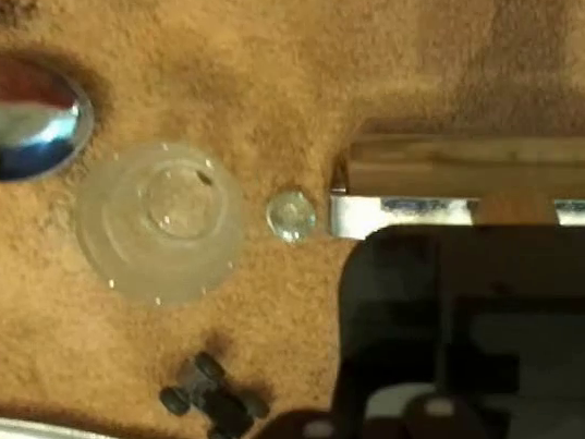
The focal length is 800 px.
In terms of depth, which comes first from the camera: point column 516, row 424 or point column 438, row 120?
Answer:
Point column 516, row 424
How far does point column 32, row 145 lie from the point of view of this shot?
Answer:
29.3 centimetres
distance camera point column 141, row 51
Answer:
31.1 centimetres
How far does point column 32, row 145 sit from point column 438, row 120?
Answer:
14.6 centimetres
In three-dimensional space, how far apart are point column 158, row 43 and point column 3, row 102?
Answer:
5.7 centimetres
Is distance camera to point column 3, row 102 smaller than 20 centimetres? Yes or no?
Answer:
No
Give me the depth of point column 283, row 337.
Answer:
32.3 centimetres
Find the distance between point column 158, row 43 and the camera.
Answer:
31.1 centimetres
